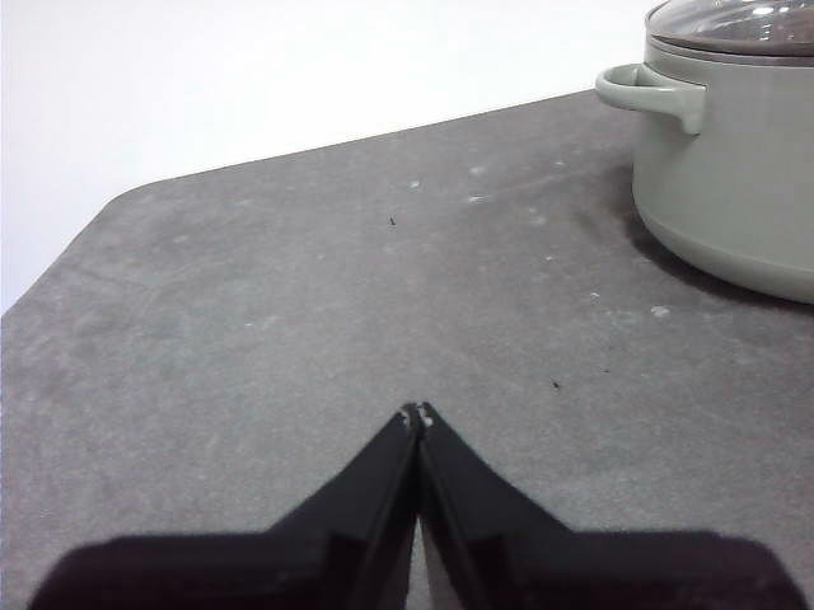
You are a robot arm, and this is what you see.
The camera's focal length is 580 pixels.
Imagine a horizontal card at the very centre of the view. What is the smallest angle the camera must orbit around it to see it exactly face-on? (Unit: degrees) 58 degrees.
